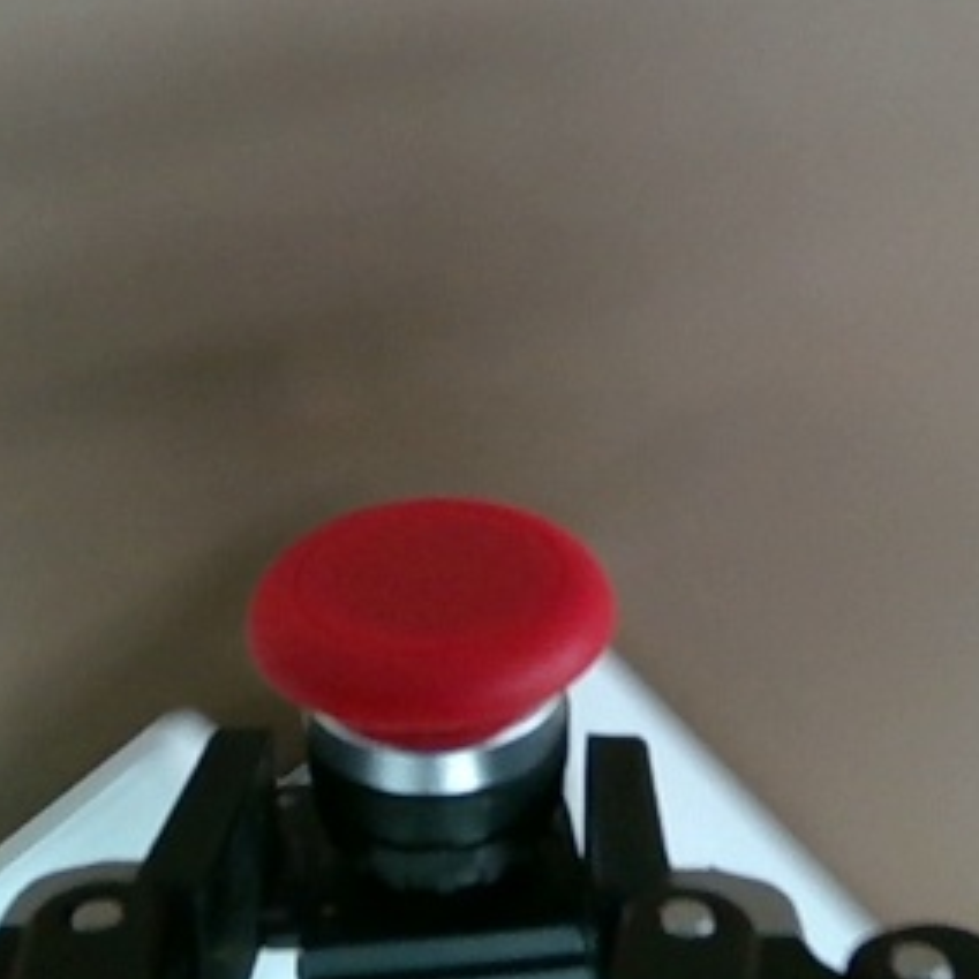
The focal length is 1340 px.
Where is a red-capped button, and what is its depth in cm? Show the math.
Location: (427, 620)
Edges: (250, 624), (610, 624)
Span in the image = 610 − 250 = 360 px
Physical span ≈ 3.9 cm
Depth = focal length × physical span / span in the image = 1340 × 3.9 / 360 = 14.5 cm
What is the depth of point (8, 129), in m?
0.340
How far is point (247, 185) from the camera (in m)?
0.347
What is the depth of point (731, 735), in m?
0.414
